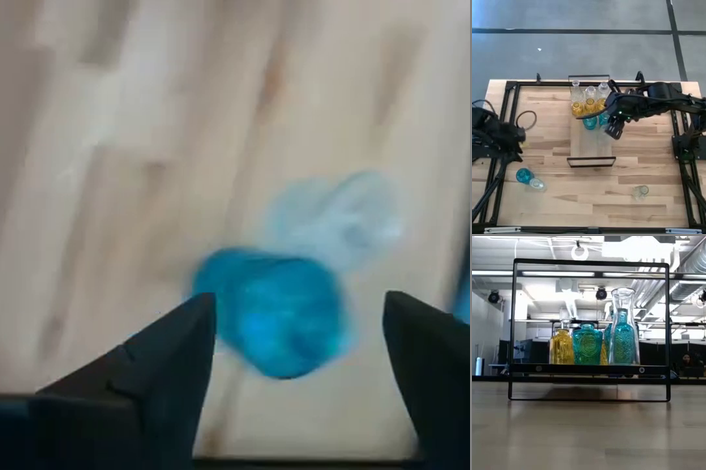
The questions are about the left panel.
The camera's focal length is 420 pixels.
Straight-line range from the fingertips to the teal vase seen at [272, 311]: 0.10 m.
